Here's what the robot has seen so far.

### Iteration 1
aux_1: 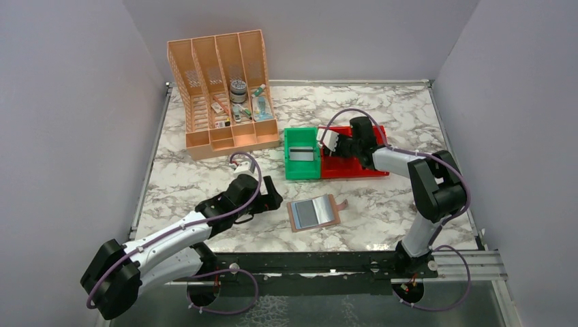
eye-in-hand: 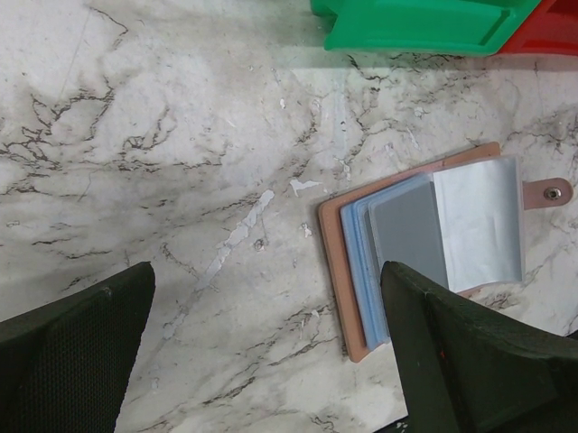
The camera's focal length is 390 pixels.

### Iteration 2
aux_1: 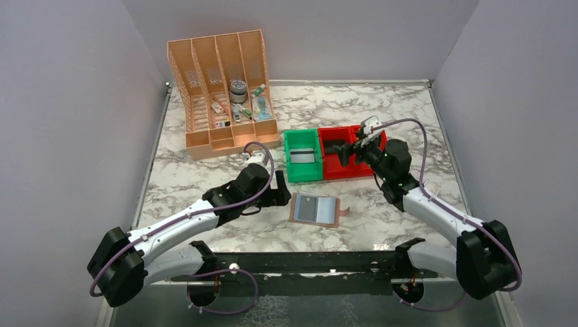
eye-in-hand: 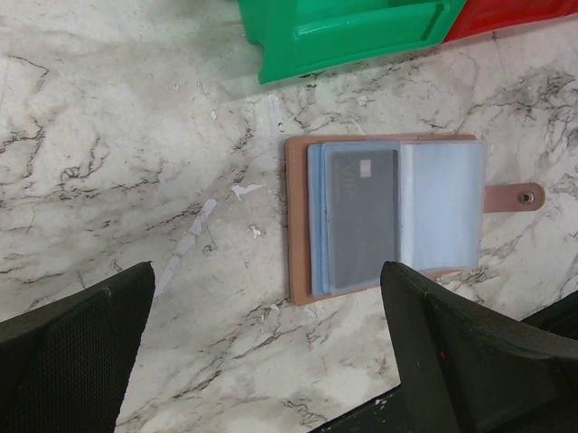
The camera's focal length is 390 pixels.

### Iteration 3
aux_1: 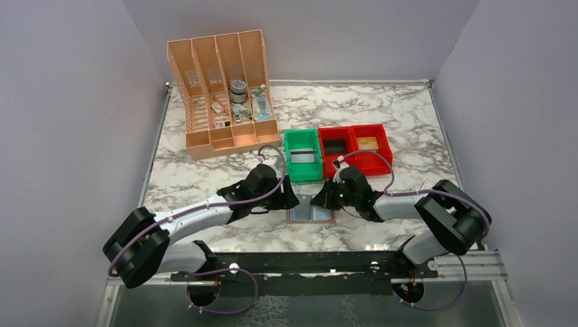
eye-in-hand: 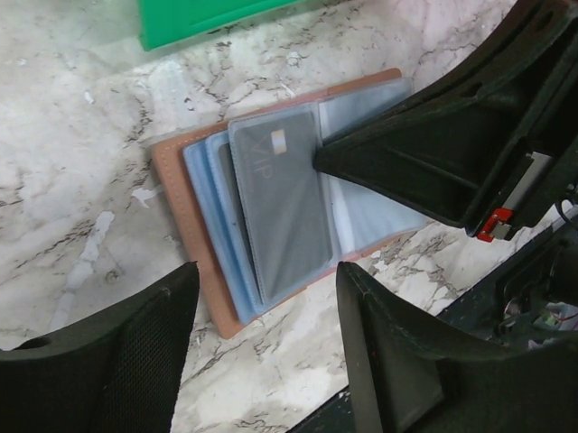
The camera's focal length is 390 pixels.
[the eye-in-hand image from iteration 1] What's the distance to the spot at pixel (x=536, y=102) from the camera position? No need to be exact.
Approx. 31cm.

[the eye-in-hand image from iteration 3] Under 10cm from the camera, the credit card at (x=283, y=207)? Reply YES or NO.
NO.

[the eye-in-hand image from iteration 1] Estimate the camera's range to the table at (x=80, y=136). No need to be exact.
Approx. 16cm.

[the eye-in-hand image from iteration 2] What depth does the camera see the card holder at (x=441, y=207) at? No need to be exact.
Approx. 27cm.

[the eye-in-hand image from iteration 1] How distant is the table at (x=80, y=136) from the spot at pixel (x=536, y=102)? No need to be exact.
Approx. 33cm.

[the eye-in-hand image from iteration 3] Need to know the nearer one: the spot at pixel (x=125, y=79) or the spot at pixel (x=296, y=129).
The spot at pixel (x=125, y=79).

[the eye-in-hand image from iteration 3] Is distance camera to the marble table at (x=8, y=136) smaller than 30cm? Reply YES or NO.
YES.

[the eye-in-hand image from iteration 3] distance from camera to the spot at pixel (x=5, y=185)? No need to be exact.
Approx. 14cm.

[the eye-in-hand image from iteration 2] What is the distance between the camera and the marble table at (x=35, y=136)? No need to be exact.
Approx. 18cm.

